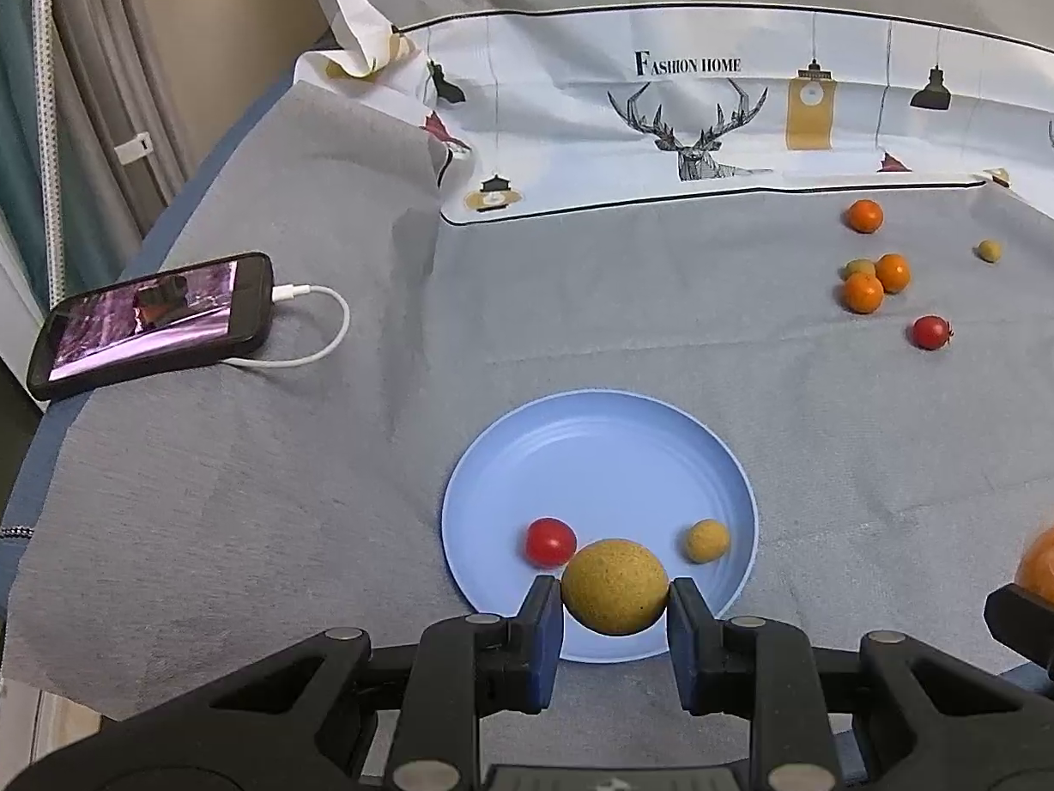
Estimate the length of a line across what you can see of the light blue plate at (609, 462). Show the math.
Actual size: about 20.1 cm
Edge pixels: (444, 502), (754, 502)
Size in pixels = 754 - 444 = 310 px
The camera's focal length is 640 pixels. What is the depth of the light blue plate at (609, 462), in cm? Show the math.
Distance = focal length * actual size / size in pixels = 640 * 20.1 / 310 = 41.5 cm
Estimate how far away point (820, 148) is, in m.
0.718
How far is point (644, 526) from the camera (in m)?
0.416
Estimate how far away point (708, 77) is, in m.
0.653
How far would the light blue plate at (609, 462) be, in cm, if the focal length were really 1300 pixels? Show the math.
Distance = focal length * actual size / size in pixels = 1300 * 20.1 / 310 = 84.3 cm
